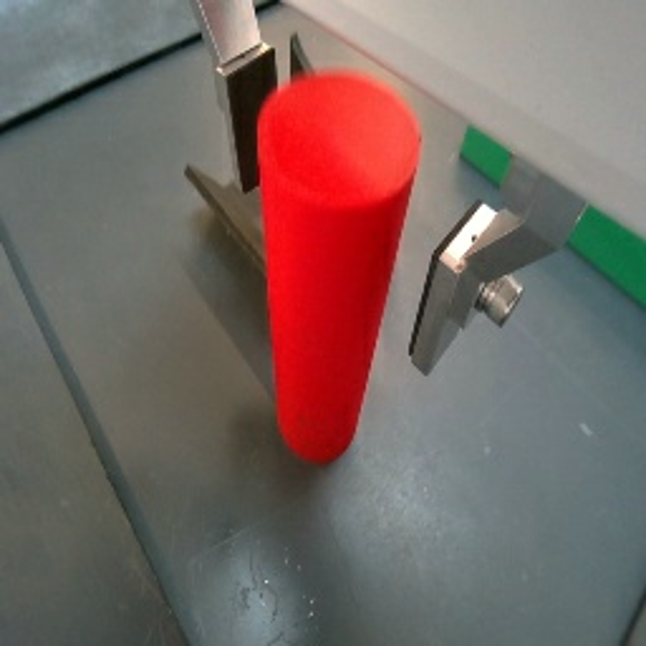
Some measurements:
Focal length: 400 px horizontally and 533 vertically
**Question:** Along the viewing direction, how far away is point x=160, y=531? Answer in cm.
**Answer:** Estimated at 21.0 centimeters.

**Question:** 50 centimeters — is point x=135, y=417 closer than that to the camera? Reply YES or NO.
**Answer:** YES

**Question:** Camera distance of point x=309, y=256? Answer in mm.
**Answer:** It's about 119 millimeters away.

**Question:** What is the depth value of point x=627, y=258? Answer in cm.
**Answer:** That's 27.9 centimeters.

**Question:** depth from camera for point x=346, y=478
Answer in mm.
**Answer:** Roughly 225 millimeters from the viewpoint.

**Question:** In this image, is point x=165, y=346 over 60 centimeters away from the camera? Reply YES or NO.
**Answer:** NO

